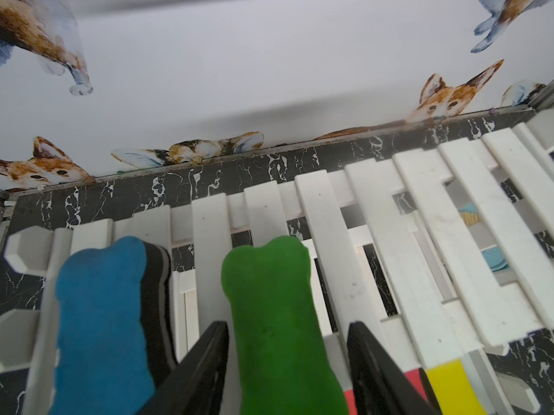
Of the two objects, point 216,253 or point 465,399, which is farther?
point 465,399

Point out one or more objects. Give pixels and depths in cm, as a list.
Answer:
- blue eraser [101,315]: 9.3 cm
- green eraser [274,315]: 8.5 cm

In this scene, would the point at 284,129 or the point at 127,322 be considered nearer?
the point at 127,322

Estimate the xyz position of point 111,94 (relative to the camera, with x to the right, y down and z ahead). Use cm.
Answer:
(-24.3, -15.7, 35.4)

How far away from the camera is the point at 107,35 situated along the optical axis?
0.287 meters

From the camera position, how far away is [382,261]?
0.115 m

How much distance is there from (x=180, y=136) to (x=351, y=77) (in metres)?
0.323

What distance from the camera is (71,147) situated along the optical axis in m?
0.427

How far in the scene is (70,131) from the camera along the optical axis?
1.310 ft

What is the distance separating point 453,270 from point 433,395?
0.158 m

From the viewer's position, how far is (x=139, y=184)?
0.470 m

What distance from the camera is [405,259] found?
0.374 feet

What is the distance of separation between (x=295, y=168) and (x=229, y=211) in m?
0.344

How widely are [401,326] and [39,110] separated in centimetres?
51.4

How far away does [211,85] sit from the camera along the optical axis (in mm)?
363

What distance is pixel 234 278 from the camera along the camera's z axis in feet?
0.305

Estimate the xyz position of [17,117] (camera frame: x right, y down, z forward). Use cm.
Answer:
(-38.3, -12.6, 36.2)

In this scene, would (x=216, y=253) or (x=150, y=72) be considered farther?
(x=150, y=72)
